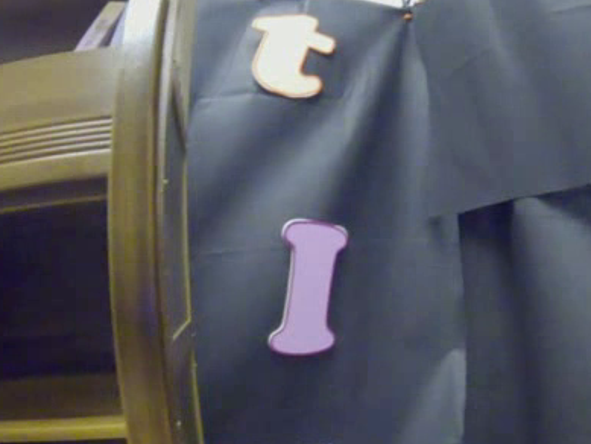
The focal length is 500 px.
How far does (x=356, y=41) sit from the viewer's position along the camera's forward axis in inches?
49.72

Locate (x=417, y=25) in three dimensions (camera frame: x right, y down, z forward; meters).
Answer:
(0.323, -0.667, 1.281)

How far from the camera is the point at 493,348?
91.7cm

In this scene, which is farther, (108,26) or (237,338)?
(237,338)

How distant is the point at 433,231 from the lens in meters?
1.152

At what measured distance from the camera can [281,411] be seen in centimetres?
98.5

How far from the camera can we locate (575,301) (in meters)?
0.622

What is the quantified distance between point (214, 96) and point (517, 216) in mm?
714

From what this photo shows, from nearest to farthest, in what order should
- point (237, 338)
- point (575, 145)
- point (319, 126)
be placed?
point (575, 145) < point (237, 338) < point (319, 126)

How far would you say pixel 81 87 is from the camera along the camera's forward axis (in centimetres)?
39.9

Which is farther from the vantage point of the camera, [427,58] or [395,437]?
[427,58]

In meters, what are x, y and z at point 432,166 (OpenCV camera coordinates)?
(0.318, -0.162, 1.138)

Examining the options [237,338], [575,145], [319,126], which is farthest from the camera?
[319,126]

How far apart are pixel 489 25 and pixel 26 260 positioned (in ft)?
3.221

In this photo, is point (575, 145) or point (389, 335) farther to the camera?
point (389, 335)

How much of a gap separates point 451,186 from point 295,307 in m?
0.456

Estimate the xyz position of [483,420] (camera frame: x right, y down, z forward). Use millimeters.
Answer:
(412, 466, 911)

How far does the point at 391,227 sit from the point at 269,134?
37.2 cm

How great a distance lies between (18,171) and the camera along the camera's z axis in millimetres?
368

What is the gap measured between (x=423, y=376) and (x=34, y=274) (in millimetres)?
871

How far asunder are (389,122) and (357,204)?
0.278m

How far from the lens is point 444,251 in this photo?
1140 mm

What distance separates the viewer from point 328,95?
1.190 m
